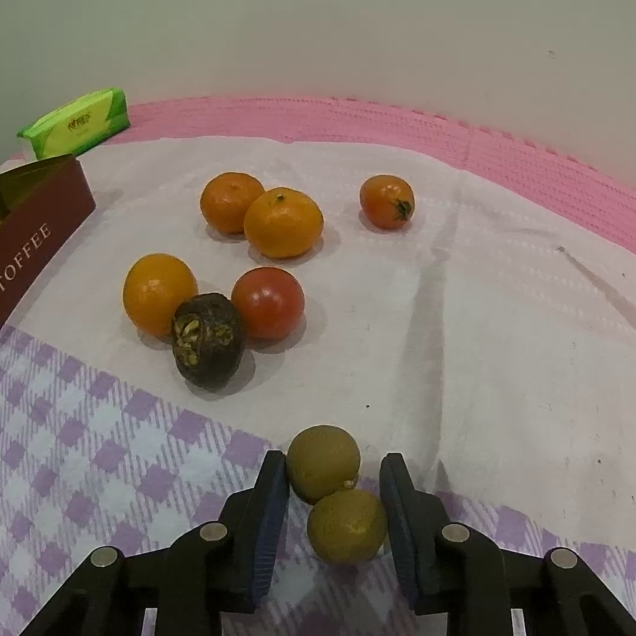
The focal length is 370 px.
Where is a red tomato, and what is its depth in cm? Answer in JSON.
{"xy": [265, 295], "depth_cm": 14.0}
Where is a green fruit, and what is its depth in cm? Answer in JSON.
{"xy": [348, 522], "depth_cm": 9.7}
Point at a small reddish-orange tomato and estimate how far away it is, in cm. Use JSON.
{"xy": [385, 195], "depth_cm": 18.5}
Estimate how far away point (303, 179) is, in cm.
23.5
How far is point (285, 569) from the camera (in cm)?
10.7
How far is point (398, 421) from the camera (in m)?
0.14
